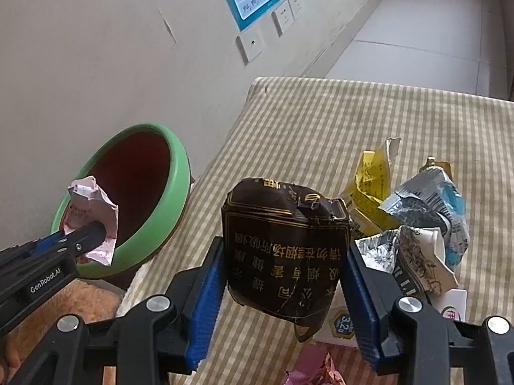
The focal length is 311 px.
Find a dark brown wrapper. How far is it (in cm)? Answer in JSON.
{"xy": [286, 249], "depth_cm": 10.2}
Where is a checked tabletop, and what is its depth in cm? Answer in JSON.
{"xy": [507, 158], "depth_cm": 27.7}
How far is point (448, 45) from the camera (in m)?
1.13
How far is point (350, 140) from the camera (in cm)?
35.2
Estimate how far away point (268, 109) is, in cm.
42.4
